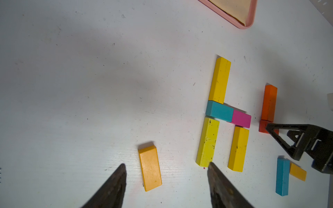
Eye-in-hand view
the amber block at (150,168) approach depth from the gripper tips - 6 centimeters
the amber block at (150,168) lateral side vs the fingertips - left
